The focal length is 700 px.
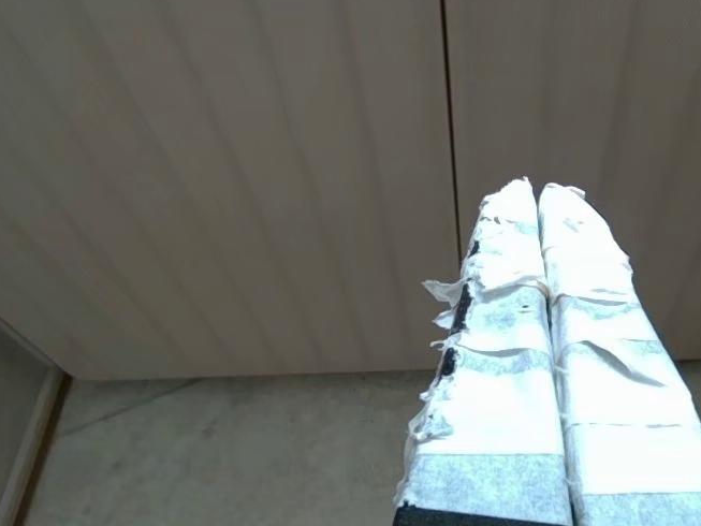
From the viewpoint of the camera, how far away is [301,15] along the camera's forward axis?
376 millimetres

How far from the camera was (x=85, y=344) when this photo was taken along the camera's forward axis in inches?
28.65

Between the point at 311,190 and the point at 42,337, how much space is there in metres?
0.363

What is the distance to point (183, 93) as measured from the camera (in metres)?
0.434

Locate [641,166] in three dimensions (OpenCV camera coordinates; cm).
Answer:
(19.8, -6.6, 45.3)

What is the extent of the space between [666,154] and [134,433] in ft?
2.035

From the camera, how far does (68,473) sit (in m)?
0.789

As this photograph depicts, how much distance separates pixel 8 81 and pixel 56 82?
0.087 ft

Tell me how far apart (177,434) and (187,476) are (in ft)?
0.159

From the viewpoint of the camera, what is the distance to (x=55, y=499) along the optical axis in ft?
2.552

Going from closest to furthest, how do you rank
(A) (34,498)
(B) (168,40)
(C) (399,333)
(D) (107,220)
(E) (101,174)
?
(B) (168,40) → (E) (101,174) → (D) (107,220) → (C) (399,333) → (A) (34,498)

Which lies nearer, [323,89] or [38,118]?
[323,89]

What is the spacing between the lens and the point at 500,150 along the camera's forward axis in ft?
1.483

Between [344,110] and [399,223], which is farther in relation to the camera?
[399,223]

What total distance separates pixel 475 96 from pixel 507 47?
0.134ft

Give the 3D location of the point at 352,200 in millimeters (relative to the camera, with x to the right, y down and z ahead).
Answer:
(3, -45, 506)

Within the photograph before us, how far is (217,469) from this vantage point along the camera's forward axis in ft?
2.514

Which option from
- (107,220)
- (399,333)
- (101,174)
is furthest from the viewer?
(399,333)

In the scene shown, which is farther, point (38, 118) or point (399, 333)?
point (399, 333)

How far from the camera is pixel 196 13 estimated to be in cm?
38.2

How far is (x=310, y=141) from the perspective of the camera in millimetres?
459

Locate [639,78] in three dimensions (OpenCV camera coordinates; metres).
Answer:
(0.169, -0.109, 0.389)

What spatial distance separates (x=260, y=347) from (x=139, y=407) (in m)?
0.191
